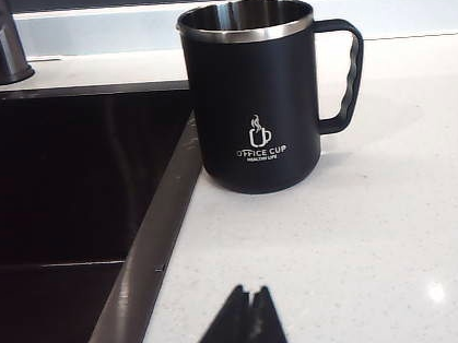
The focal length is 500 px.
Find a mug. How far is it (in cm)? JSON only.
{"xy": [248, 49], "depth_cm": 27.7}
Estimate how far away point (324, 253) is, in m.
0.268
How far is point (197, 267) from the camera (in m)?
0.264
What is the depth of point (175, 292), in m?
0.249
